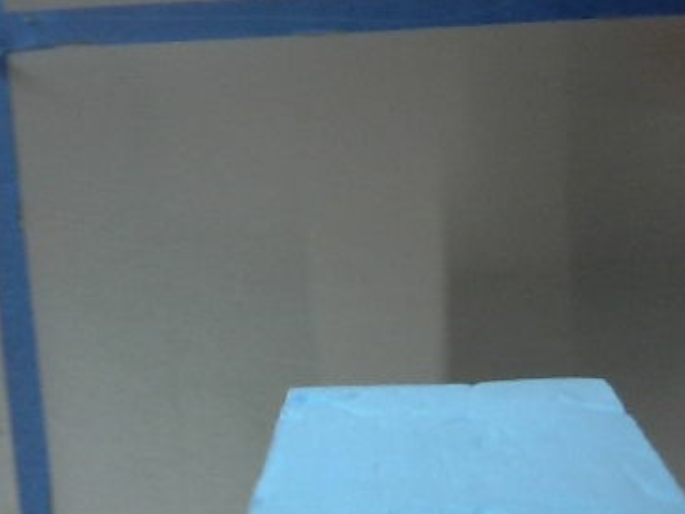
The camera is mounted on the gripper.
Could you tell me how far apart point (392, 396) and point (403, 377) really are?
Estimated: 7.9 cm.
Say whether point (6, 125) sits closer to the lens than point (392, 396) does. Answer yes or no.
No
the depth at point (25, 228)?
I'd estimate 24.3 cm.
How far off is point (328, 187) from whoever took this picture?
Close to 23.2 cm.
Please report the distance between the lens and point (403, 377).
It's 23.5 cm away.
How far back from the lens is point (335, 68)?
Maybe 23.0 cm.
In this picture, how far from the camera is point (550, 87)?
Around 22.4 cm.
